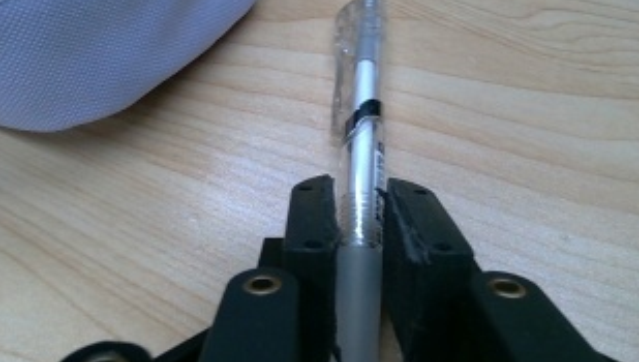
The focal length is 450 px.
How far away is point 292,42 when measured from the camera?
0.485ft

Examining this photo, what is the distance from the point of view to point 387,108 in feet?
0.44

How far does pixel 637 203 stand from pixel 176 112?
132mm

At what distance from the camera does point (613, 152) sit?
129 mm

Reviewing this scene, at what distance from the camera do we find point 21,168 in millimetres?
123

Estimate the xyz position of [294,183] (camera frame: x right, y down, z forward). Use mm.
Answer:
(-7, 1, 122)

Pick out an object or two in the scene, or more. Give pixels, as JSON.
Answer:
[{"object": "clear pen", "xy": [360, 162]}]

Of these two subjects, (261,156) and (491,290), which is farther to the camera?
(261,156)

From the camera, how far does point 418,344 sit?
0.08 metres

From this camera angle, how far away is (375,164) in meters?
0.10

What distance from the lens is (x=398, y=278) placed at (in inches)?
3.23

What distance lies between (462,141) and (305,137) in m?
0.04

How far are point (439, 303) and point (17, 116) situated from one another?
0.10 metres

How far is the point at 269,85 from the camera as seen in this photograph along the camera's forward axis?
139mm

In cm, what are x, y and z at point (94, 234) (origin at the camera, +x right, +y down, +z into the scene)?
(-5.7, 1.4, 11.4)

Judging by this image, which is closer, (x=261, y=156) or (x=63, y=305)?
(x=63, y=305)

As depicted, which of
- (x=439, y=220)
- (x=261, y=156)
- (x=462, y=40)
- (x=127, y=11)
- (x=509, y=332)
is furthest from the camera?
(x=462, y=40)

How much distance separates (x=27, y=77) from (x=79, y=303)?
0.05 m
